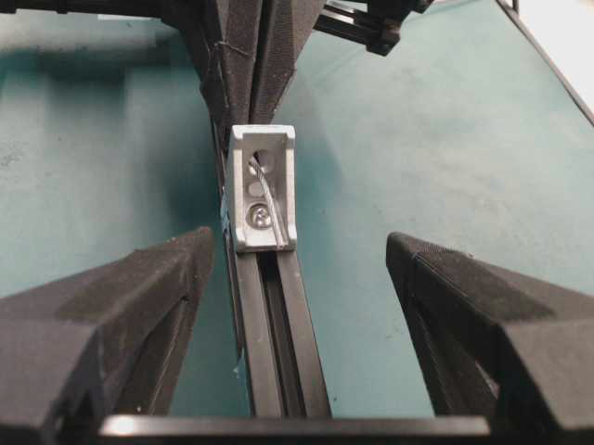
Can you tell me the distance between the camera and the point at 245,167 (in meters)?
0.185

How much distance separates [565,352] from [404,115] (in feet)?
0.741

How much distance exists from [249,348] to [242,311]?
0.011 meters

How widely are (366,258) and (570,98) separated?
184 mm

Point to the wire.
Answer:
(270, 198)

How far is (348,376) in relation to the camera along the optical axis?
0.651ft

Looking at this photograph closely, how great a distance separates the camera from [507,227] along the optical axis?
25.7 centimetres

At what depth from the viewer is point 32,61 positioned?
28.6 cm

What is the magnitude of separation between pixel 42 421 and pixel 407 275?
0.302ft

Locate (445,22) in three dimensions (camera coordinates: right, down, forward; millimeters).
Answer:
(100, -124, 372)

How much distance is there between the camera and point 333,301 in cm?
21.8

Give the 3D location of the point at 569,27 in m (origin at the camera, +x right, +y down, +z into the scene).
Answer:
(0.189, -0.128, 0.393)

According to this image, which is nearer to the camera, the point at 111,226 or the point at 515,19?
the point at 111,226

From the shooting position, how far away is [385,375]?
0.659 ft

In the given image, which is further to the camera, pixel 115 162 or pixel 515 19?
pixel 515 19

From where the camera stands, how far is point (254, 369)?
0.155 m

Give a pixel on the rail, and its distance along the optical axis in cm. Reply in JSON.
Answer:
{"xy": [279, 352], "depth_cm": 16.2}

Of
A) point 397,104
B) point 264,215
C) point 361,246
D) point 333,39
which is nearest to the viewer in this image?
point 264,215

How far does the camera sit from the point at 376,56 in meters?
0.335
